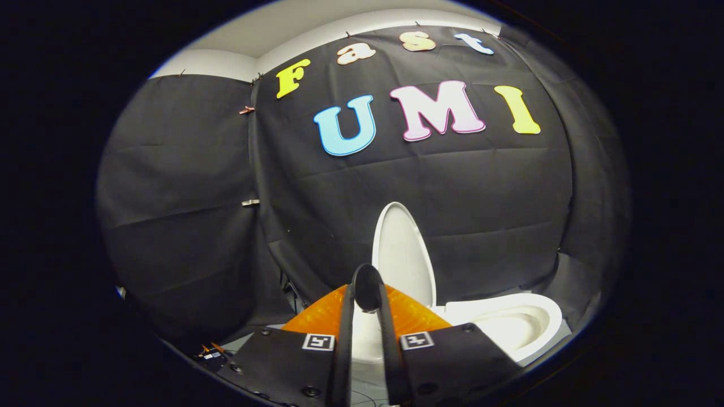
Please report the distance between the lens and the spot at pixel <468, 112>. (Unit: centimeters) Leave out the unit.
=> 55.4
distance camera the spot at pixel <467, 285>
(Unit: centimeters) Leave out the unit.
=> 68.3
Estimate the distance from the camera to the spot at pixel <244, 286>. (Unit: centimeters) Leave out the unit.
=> 82.2
